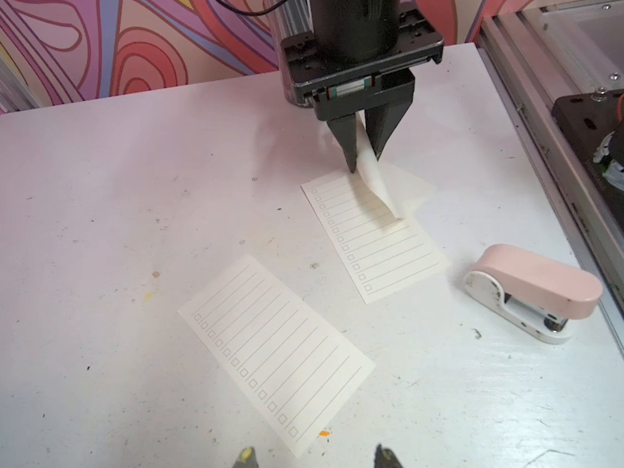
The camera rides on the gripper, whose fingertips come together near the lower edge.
Input: Do we move right or left to line up with the lined white receipt located at [391, 256]?
A: left B: right
Output: B
Input: How deep is the thin lined receipt located at [296, 366] relative to the fingertips, in the gripper's pointing direction?
A: 5.6 cm B: 10.6 cm
Output: B
Input: What is the distance that the fingertips are from the small pink-white stapler located at [532, 289]?
A: 16.0 cm B: 9.1 cm
Output: A
Input: Report the distance the lined white receipt located at [391, 256] lies ahead of the fingertips along the gripper's heading.
A: 10.8 cm B: 17.1 cm C: 27.1 cm
Output: B
Input: How far do I shift left or right to line up with the thin lined receipt located at [296, 366]?
Output: 1.1 cm left
